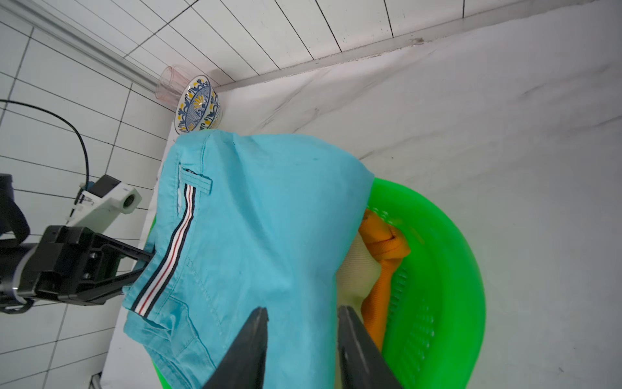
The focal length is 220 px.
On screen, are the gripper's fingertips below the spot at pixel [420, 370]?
No.

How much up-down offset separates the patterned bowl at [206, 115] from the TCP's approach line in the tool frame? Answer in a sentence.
Go 28 mm up.

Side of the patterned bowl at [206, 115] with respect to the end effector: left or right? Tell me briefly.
Looks like left.

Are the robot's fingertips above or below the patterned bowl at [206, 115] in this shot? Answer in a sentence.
In the shot, the robot's fingertips are below the patterned bowl at [206, 115].

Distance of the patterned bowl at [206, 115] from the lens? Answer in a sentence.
The patterned bowl at [206, 115] sits about 419 mm away.

